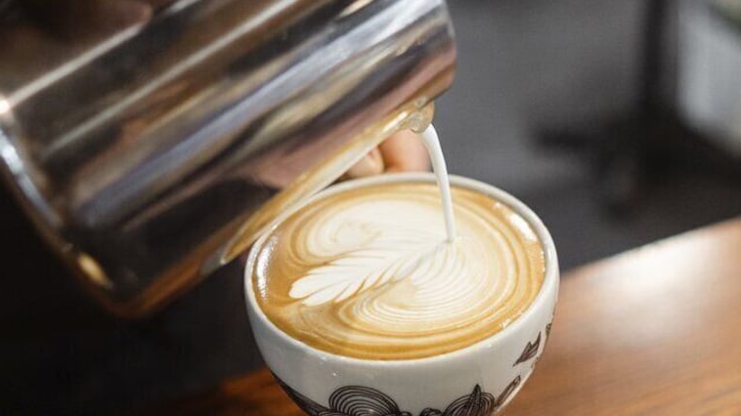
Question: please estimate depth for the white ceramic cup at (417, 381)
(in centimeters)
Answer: That's 45.6 cm.

